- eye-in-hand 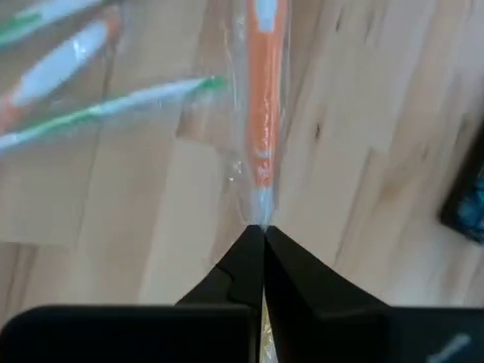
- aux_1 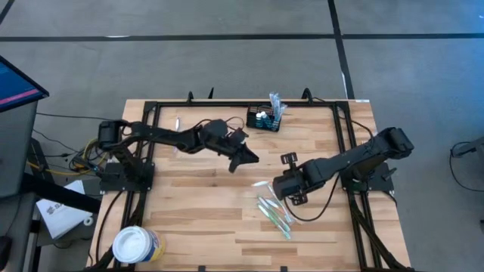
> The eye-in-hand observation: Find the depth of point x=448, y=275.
0.348 m
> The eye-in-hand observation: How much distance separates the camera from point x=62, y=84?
0.171 m
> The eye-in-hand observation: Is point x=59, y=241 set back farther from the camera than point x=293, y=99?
nope
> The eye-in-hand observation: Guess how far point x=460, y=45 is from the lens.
0.282 m
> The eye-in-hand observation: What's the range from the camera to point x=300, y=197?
0.252 m
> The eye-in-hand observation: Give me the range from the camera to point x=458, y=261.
0.350 m
